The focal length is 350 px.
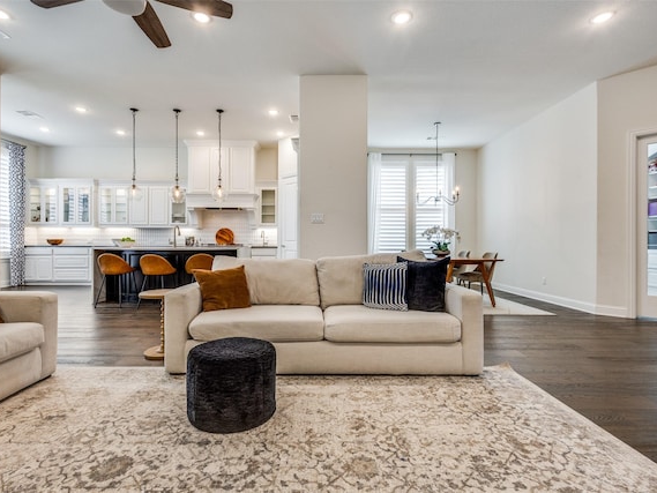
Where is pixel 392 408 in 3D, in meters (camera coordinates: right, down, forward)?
(0.36, 0.91, 1.98)

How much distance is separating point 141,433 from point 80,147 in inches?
329

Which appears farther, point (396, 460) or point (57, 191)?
point (57, 191)

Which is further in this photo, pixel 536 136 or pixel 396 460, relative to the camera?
pixel 536 136

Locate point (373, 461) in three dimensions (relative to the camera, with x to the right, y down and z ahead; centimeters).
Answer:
(19, 92, 150)

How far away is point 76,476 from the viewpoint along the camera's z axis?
1.35 metres

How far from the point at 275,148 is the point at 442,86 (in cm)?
425

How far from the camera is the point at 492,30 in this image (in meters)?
3.49

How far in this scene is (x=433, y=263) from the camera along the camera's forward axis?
275 cm

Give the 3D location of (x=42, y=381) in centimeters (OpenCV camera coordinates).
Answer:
(-191, 90, 225)

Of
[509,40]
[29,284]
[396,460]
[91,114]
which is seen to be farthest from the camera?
[29,284]

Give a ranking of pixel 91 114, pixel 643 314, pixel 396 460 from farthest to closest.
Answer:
pixel 91 114 > pixel 643 314 > pixel 396 460

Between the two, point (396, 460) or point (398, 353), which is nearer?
point (396, 460)

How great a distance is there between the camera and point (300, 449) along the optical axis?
5.14 ft

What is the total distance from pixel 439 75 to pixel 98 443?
4.90m

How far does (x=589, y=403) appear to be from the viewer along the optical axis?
2.11m

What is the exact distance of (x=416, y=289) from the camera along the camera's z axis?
2.69 meters

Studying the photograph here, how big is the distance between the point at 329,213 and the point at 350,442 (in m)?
3.09

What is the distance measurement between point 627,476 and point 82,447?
7.62 feet

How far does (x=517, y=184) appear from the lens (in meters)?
6.53

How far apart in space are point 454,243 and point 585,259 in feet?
10.3

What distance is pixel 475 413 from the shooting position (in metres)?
1.94

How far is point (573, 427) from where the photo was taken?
5.94ft
